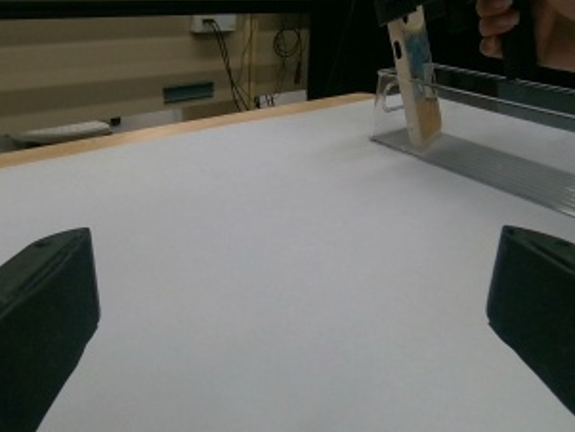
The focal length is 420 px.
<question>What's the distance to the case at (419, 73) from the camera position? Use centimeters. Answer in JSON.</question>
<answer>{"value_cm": 42.3}</answer>
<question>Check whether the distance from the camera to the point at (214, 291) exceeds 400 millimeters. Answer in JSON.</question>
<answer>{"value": false}</answer>
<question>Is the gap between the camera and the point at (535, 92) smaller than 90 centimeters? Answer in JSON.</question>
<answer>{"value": true}</answer>
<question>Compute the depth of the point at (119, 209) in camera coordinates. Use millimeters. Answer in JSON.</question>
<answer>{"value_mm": 300}</answer>
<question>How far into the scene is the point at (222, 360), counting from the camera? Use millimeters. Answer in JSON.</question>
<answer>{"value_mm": 189}</answer>
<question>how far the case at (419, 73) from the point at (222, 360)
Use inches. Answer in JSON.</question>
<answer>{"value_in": 13.8}</answer>
